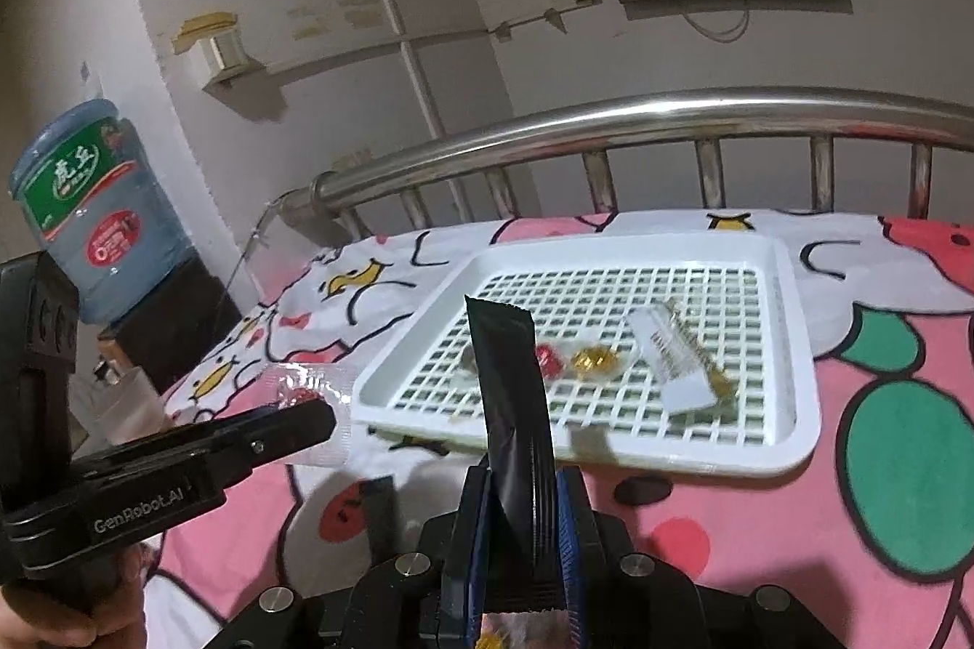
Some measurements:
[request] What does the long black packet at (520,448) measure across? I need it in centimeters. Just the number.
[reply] 1.8
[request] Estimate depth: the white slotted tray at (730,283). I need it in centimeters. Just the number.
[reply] 34.0
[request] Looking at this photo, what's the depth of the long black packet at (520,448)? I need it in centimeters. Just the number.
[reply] 12.4
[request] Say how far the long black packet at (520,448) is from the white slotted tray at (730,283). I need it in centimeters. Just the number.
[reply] 29.4
